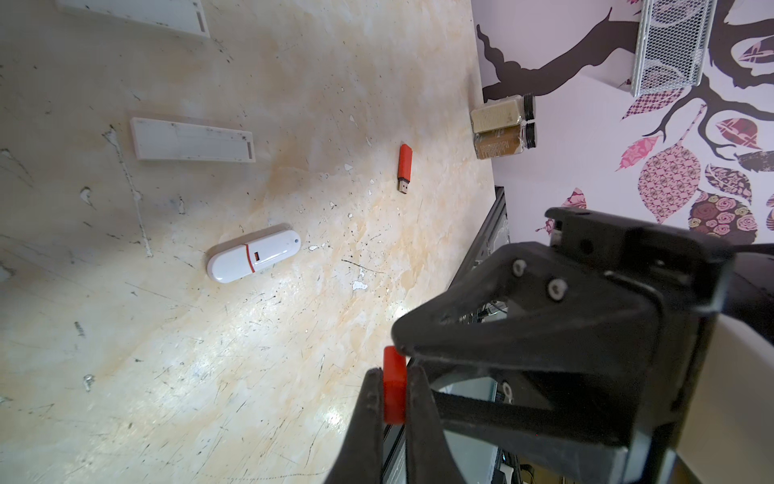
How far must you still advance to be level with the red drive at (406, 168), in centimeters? 25.4 centimeters
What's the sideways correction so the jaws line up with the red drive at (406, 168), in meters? 0.019 meters right
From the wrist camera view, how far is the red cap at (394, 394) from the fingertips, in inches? 0.4 inches
